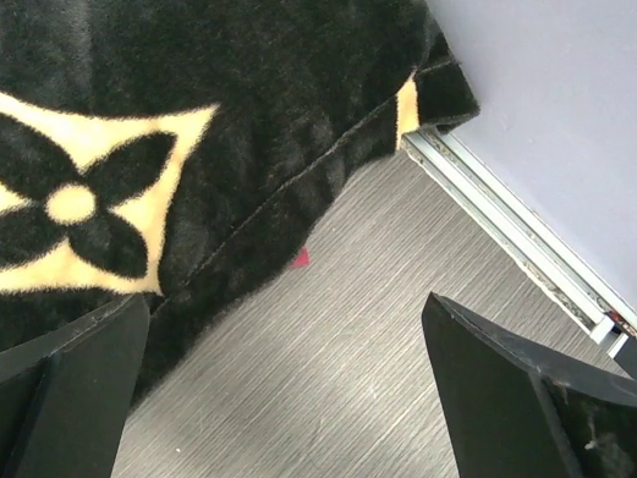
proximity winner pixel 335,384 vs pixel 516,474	pixel 516,474
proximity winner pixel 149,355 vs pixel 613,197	pixel 149,355
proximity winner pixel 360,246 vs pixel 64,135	pixel 64,135
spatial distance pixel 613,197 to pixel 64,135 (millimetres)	349
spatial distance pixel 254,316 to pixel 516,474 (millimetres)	241
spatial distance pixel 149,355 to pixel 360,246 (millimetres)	156
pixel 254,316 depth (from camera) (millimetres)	318
